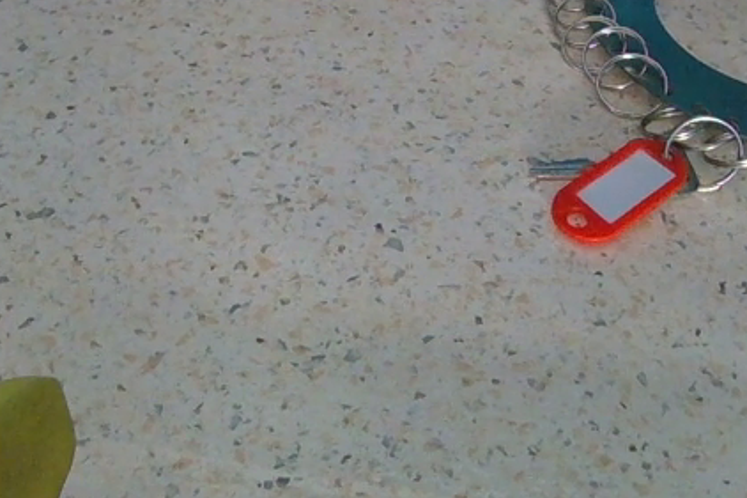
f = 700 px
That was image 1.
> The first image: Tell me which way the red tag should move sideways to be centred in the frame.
left
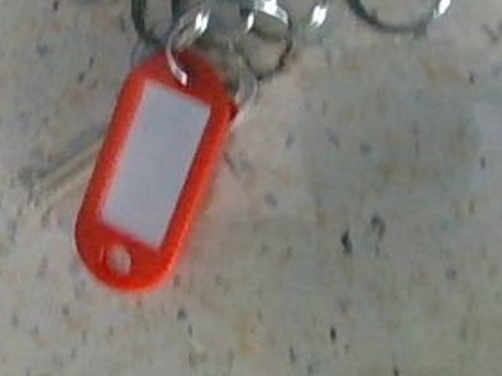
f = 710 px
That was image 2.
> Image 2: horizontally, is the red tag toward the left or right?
left
